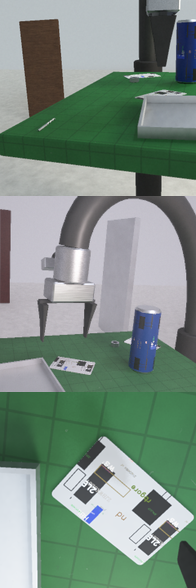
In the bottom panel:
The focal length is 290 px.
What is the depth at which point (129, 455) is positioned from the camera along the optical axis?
191 mm

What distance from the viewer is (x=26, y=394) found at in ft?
0.582

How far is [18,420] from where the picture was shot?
0.183 meters

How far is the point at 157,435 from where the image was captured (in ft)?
0.612

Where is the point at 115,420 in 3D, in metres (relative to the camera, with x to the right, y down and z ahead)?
(0.011, -0.043, 0.183)

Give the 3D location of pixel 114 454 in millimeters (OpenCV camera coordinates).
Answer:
(11, -23, 189)

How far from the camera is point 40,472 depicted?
0.194 metres

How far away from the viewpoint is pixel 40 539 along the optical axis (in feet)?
0.692

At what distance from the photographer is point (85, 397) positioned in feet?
0.585

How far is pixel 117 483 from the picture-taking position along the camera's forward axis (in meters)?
0.196

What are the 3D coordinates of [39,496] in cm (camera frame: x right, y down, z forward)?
(-4.0, 0.5, 19.9)

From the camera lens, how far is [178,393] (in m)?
0.178
